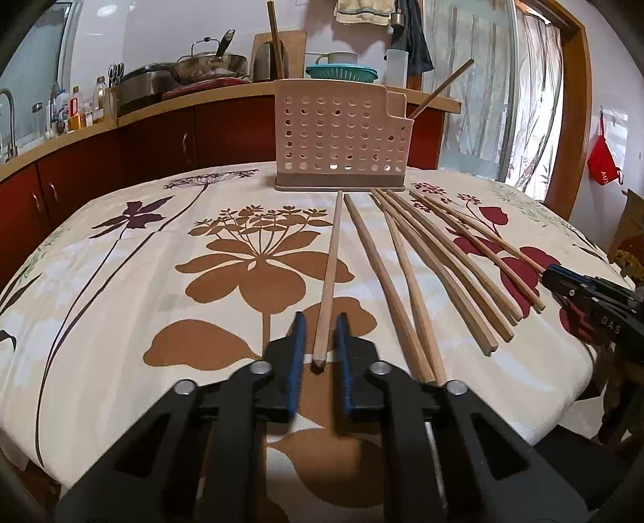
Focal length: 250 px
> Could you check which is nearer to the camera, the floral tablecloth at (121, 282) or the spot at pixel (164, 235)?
The floral tablecloth at (121, 282).
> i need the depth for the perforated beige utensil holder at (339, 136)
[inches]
10.9in.
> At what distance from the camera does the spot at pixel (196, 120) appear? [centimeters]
59.1cm.
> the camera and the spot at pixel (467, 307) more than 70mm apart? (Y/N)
Y.
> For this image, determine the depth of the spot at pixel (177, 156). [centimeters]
65.7cm.
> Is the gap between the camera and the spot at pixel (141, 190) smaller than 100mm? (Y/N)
N.
